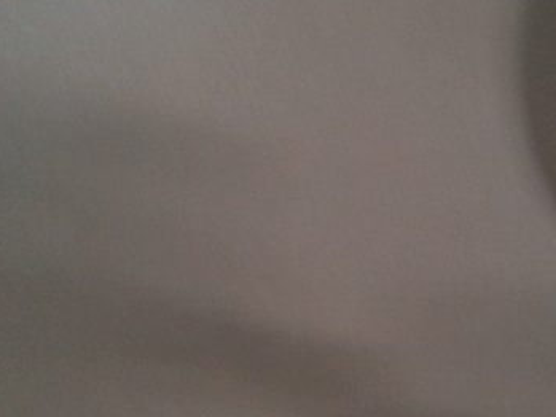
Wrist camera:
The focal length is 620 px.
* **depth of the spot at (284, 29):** 0.228 meters
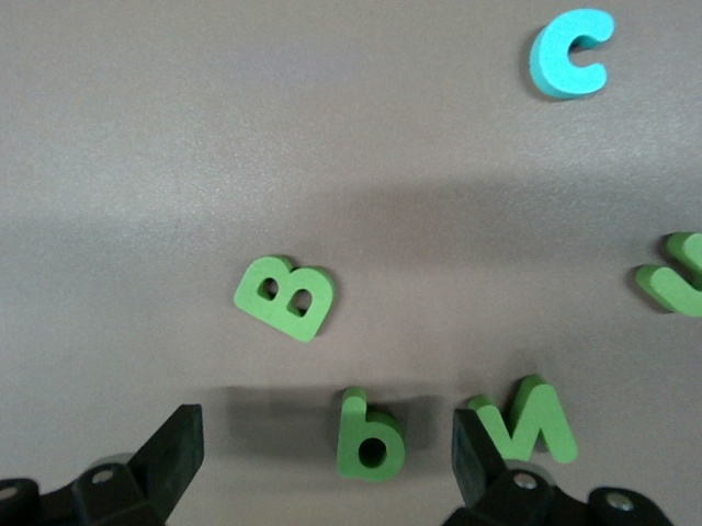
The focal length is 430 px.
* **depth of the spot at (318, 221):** 0.150 meters
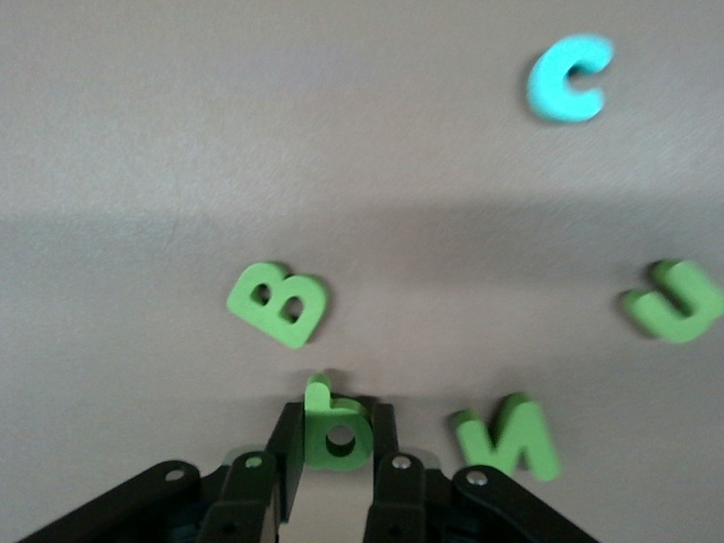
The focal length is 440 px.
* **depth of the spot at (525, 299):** 0.156 meters
